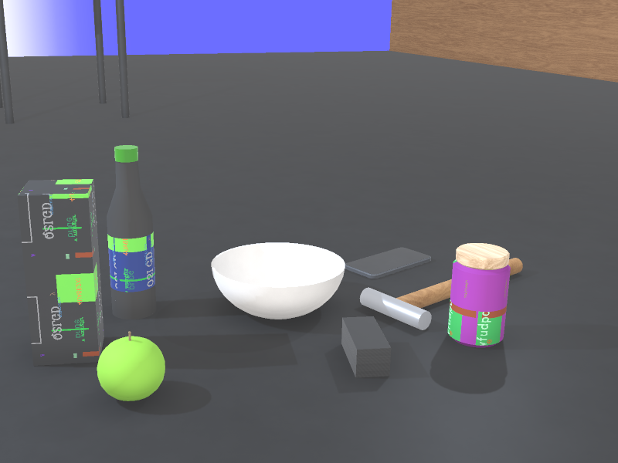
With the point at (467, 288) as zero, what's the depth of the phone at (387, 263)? 0.300 m
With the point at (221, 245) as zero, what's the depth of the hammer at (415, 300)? -0.279 m
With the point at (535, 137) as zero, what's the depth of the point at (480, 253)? -1.501 m
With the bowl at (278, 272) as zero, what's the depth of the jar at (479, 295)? -0.201 m
